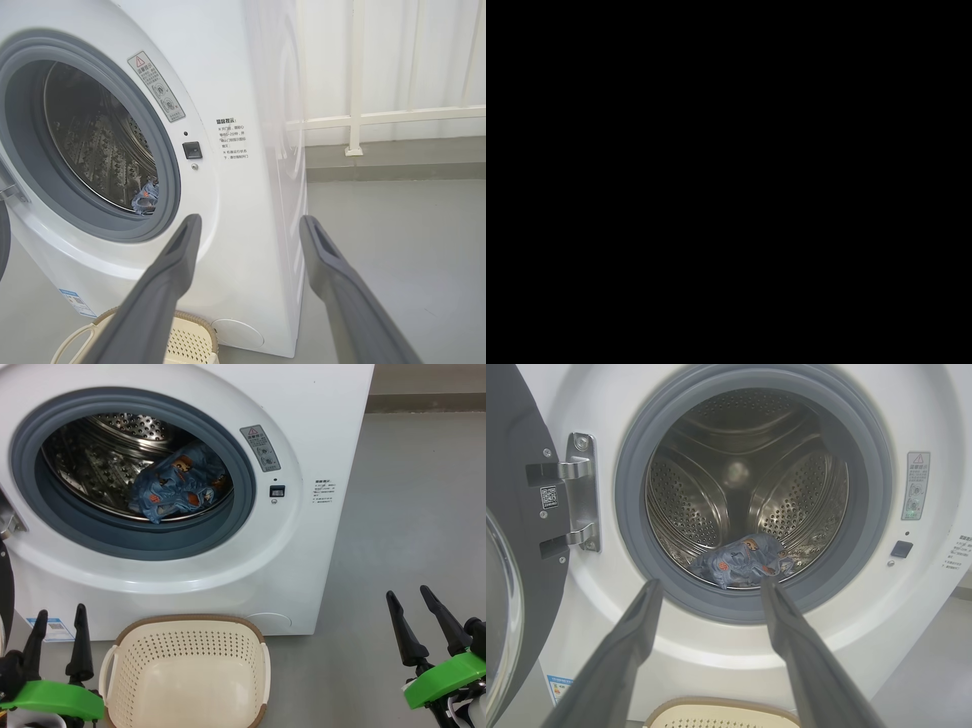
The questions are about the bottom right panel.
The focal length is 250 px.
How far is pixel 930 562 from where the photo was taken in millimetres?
305

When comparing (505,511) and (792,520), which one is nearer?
(505,511)

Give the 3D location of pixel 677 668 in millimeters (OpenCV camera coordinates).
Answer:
(-80, 192, 381)

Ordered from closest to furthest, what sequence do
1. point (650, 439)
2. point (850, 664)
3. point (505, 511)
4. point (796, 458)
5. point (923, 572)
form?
point (505, 511) → point (650, 439) → point (923, 572) → point (850, 664) → point (796, 458)

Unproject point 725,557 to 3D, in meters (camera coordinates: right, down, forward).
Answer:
(-0.006, 0.021, 0.446)

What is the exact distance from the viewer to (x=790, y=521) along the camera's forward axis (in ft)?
1.911

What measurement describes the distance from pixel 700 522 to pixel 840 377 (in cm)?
40.0

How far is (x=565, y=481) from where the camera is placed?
0.226 metres

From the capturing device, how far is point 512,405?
6.11 inches

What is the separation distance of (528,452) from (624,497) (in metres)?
0.097

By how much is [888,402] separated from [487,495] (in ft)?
1.133

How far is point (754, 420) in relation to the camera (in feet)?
1.584

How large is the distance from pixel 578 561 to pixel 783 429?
439 millimetres

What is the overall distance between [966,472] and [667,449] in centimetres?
47.2

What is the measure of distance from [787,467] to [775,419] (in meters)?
0.102

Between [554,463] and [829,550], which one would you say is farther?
[829,550]

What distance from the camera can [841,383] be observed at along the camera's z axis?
0.729 ft

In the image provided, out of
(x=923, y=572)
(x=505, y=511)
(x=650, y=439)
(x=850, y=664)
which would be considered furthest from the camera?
(x=850, y=664)

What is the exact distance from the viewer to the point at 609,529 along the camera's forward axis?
28.3 centimetres

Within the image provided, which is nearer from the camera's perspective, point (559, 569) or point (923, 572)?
point (559, 569)

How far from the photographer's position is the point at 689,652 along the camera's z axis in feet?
1.245

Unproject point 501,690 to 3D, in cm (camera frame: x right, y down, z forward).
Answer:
(-14.8, 9.4, 14.8)

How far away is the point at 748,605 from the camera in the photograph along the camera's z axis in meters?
0.371
